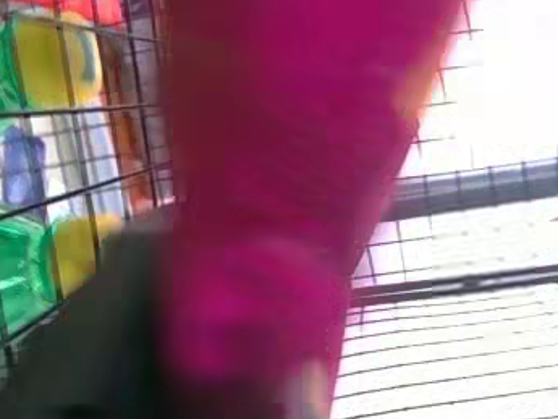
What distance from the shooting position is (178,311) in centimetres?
6.8

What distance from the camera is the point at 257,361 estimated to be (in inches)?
2.69

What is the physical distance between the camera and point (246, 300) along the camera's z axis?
0.067 metres

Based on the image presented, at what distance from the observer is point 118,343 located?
0.207ft

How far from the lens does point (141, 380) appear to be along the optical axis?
6.6 centimetres

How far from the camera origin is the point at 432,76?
0.065 metres

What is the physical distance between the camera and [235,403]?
0.070m

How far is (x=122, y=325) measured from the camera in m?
0.064
